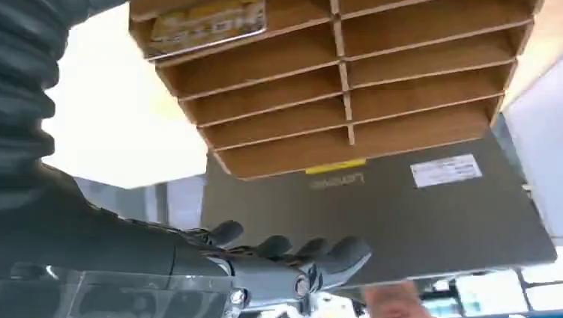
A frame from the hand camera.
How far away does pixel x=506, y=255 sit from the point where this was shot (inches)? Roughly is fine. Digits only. 12
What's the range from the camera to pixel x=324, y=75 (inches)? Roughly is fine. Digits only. 8
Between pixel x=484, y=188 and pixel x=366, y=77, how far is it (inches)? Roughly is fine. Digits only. 9
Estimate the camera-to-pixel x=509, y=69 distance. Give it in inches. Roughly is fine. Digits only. 8
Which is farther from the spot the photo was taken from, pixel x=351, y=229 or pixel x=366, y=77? pixel x=351, y=229
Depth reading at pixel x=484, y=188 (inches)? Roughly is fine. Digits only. 13
